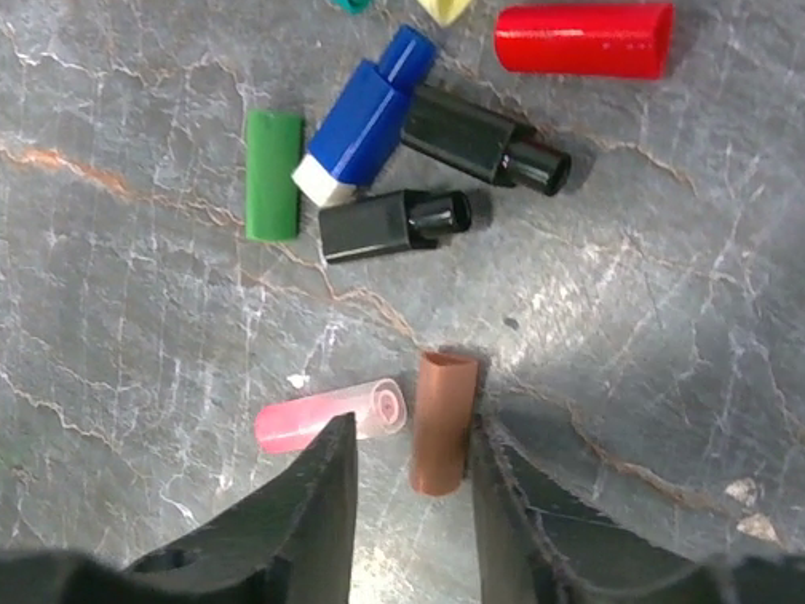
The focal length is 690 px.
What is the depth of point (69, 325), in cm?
22.6
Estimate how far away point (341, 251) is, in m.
0.15
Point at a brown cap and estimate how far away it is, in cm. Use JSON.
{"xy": [448, 371], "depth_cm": 14.7}
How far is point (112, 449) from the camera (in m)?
0.22
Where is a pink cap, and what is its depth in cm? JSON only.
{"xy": [288, 424], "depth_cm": 17.7}
